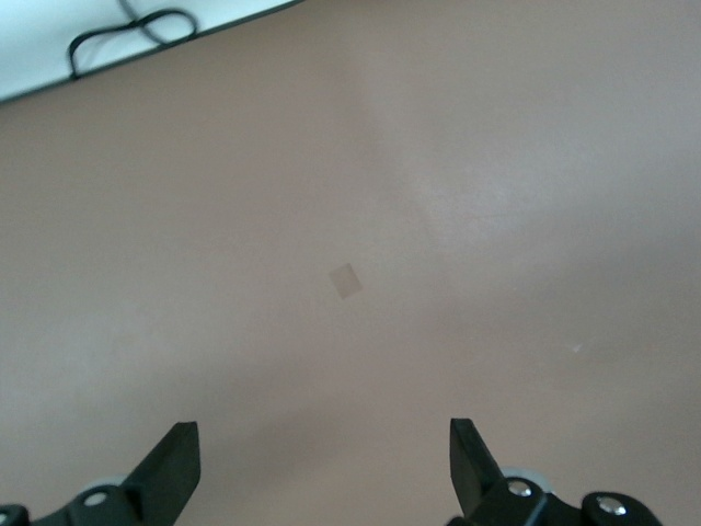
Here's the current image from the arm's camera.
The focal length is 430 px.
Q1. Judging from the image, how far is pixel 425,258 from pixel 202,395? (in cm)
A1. 25.9 centimetres.

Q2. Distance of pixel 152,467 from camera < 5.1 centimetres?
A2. No.

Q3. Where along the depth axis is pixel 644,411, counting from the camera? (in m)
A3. 0.435 metres.

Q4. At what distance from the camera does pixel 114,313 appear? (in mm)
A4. 412 millimetres.

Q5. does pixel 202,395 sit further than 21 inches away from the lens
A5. No.

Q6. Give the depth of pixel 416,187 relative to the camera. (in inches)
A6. 17.0 inches.

